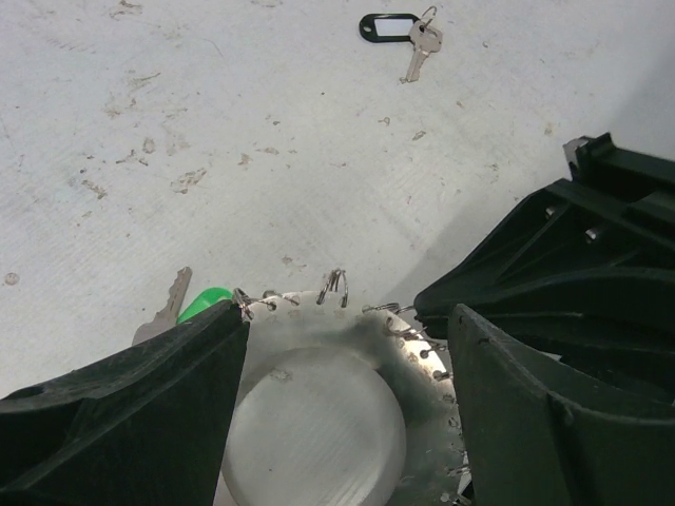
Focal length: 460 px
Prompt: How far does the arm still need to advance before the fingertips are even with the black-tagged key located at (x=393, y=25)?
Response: About 25.5 cm, forward only.

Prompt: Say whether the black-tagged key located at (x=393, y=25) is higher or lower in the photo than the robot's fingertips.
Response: In the photo, the black-tagged key located at (x=393, y=25) appears higher than the robot's fingertips.

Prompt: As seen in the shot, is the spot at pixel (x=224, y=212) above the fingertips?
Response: Yes.

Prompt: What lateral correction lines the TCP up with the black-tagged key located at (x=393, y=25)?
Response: From here, 2.7 cm right.

